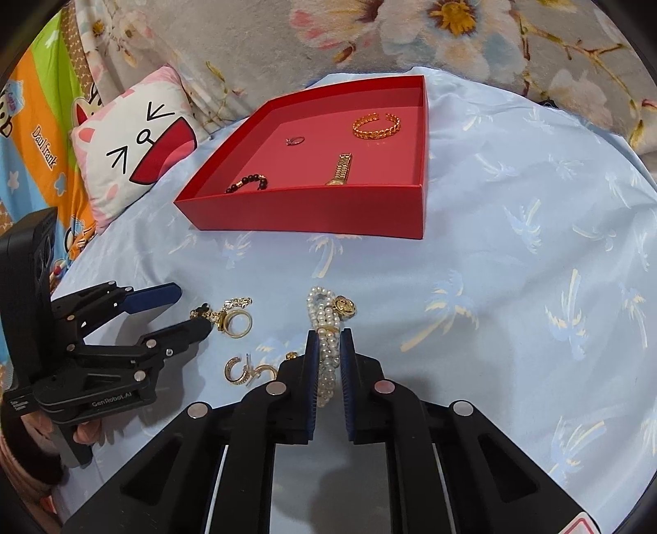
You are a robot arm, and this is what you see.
Query: Could you estimate how far the red tray at <311, 207> is from the camera? (in centimeters) Round it.
Result: 18 cm
Query: Say the depth of point <277, 489>. (in centimeters) Round it.
Result: 9 cm
Query: Give me the depth of point <513, 317>. (in centimeters) Round it.
Result: 11 cm
Query: distance from camera to the cat-face pillow at <131, 151>? (in centimeters) Round it.
Result: 39 cm
Query: In terms of distance to the camera, which is greater: point <282, 409> or the gold watch at <340, 169>?
Result: The gold watch at <340, 169>
Query: Does point <273, 341> lie beyond 7 cm of the camera? True or false?
Result: True
